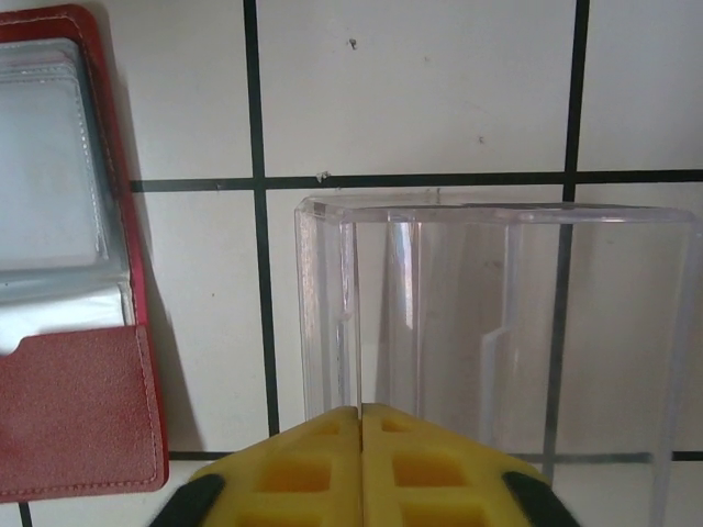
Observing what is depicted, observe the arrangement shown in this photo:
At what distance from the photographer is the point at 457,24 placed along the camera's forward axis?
0.130m

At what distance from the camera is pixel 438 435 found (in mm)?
74

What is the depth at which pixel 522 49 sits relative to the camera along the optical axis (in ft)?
0.430

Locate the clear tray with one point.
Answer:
(494, 329)

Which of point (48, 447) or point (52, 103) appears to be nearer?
point (52, 103)

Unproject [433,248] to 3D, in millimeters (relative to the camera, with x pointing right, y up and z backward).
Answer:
(26, 6, -140)

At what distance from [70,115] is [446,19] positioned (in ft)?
0.391

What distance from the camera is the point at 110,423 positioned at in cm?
15.4

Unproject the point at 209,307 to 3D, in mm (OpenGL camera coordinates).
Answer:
(-49, -14, -150)

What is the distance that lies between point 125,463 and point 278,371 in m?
0.065

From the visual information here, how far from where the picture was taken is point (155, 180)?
0.466 feet

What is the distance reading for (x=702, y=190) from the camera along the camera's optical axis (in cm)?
13.7

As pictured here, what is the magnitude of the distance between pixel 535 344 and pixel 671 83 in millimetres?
91

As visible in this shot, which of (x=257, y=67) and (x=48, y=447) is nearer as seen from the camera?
(x=257, y=67)

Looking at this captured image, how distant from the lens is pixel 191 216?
144 mm

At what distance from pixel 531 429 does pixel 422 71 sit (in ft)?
0.420

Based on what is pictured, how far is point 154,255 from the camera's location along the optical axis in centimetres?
14.7
